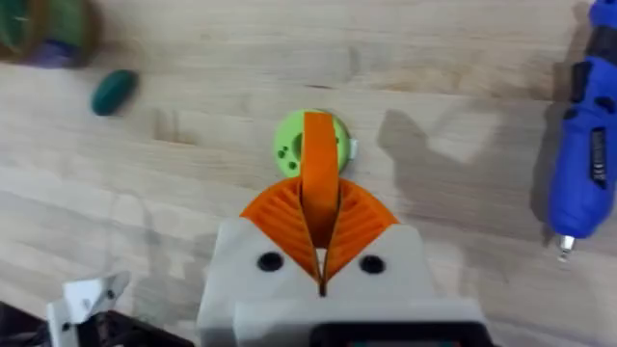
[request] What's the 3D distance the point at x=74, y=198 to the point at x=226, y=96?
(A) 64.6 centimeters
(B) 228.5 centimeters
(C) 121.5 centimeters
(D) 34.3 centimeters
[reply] D
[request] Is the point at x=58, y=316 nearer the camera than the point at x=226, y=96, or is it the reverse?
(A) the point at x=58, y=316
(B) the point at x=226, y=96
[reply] A
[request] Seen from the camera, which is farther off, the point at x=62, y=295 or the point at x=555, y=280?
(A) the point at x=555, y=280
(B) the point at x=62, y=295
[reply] B
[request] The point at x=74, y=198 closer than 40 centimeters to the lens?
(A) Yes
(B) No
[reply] B
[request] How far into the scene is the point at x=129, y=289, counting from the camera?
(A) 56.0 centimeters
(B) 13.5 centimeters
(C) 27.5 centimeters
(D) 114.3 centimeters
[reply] A
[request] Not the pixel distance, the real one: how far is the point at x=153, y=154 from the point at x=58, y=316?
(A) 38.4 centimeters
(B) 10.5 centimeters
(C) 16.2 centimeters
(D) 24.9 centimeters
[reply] D
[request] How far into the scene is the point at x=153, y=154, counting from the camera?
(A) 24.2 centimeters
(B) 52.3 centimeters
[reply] B
